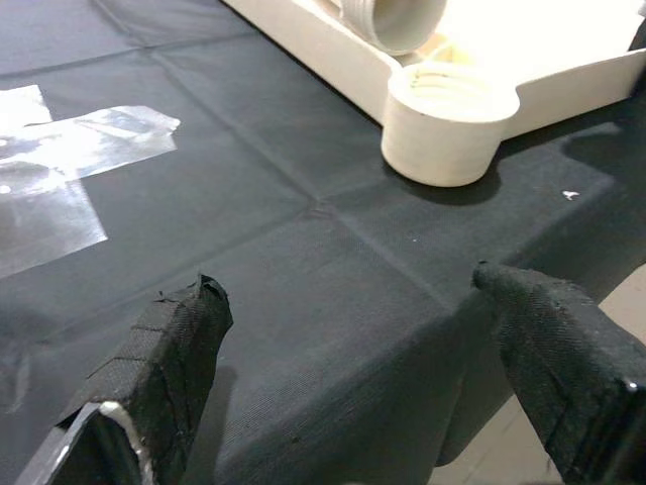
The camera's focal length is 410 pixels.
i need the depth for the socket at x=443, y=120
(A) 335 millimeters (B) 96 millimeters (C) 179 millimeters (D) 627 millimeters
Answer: C
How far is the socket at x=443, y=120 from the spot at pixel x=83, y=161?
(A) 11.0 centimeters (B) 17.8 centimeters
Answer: B
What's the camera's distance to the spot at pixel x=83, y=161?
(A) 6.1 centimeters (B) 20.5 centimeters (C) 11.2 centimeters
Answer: B
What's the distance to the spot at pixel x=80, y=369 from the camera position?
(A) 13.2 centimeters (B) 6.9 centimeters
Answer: A
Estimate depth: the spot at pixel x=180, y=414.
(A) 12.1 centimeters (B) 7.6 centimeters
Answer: B
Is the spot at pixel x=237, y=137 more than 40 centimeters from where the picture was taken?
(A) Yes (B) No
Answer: B
